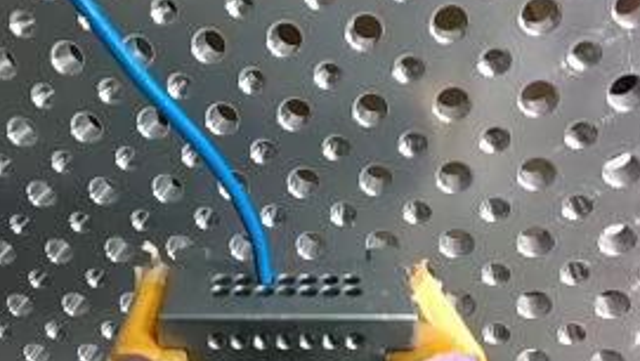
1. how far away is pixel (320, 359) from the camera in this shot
11.5 centimetres.
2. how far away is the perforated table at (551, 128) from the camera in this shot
18.1 centimetres.
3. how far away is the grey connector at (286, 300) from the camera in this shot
11.5 centimetres.
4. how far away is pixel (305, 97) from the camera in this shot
18.5 centimetres.
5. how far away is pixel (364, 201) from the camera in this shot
19.6 centimetres.
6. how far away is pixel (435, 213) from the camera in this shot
19.5 centimetres.
